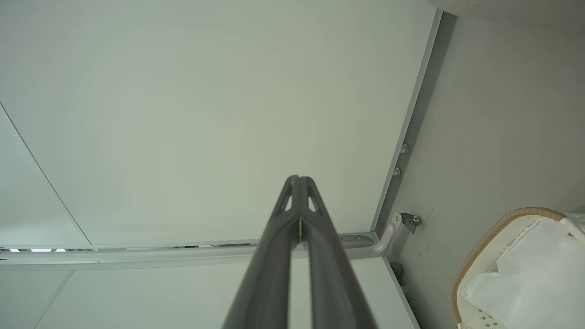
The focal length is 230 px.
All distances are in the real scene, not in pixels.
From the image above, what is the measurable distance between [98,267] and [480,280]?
42.17 inches

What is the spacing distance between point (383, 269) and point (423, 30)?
2.519 ft

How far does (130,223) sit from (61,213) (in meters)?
0.21

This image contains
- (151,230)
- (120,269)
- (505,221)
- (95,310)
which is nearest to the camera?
(505,221)

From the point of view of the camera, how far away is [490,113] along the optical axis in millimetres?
496

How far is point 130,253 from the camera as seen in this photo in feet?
2.59

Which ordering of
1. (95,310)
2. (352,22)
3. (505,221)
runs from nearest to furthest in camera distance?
(505,221), (352,22), (95,310)

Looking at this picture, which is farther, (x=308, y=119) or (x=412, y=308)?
(x=412, y=308)

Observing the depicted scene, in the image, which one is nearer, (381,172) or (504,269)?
(504,269)

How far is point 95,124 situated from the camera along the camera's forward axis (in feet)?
1.99

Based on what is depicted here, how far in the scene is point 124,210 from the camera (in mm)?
774

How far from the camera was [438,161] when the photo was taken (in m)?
0.67

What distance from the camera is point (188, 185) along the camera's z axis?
2.457 ft

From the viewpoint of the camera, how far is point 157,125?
2.078 ft

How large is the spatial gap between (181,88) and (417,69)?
65.2cm

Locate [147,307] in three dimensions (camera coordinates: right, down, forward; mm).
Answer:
(-431, 431, 647)

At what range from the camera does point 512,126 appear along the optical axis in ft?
1.47

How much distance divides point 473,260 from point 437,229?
1.030ft

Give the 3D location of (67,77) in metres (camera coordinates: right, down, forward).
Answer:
(-0.568, -0.217, 0.539)

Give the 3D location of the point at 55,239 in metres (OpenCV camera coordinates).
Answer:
(-0.870, 0.278, 0.776)

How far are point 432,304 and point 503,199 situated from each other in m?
0.43

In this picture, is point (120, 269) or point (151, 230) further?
point (151, 230)

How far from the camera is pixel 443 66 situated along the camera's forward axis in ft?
2.08
